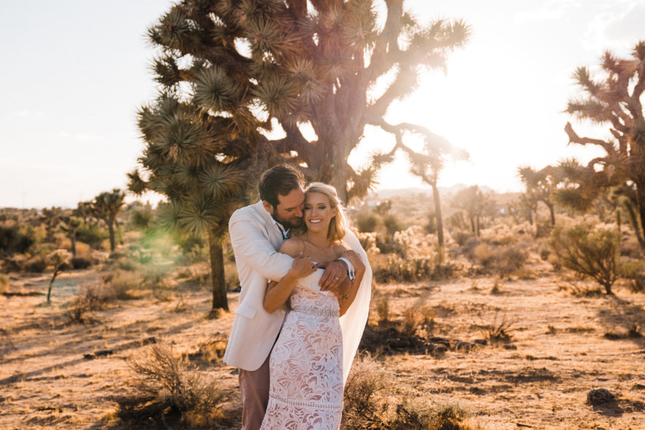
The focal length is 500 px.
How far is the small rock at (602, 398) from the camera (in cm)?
525.8
